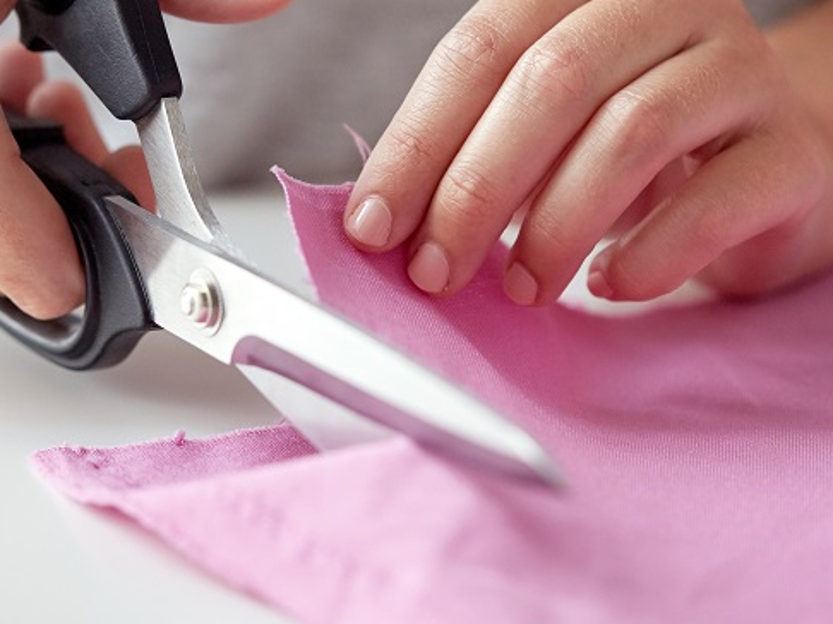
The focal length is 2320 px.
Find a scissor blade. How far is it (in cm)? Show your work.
Pixel: (314, 348)
Opposite edges: (112, 215), (561, 482)
Apparent size = sqrt((561 - 112)^2 + (482 - 215)^2) = 522 px
Actual size: about 10.2 cm
Distance = focal length * actual size / apparent size = 2320 * 10.2 / 522 = 45.3 cm
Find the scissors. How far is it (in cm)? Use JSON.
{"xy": [184, 227], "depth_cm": 49.7}
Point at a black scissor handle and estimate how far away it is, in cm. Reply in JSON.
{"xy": [107, 62], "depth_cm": 50.3}
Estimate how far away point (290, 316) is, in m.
0.459
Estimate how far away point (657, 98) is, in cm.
52.2
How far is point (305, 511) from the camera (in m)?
0.439
